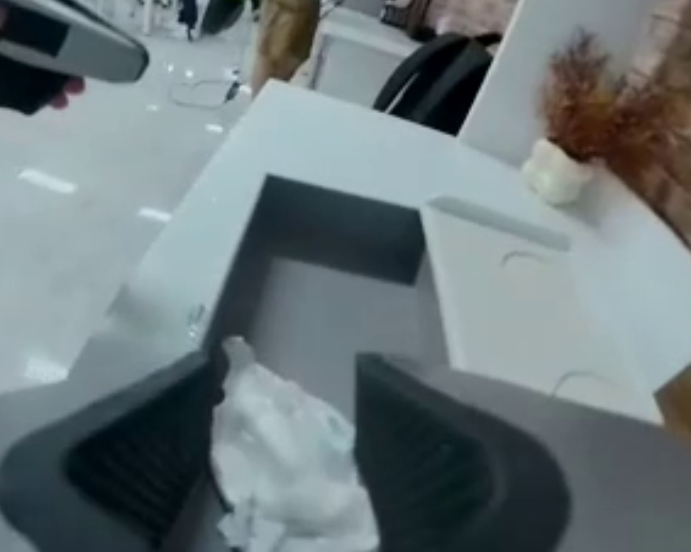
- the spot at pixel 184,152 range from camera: 1425mm.
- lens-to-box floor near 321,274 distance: 281mm.
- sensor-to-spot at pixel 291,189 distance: 267mm.
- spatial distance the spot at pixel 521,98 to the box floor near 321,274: 522mm.
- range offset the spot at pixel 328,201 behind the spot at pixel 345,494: 115mm.
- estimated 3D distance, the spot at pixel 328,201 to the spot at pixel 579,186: 476mm.
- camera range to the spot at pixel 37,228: 932mm.
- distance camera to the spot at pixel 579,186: 542mm.
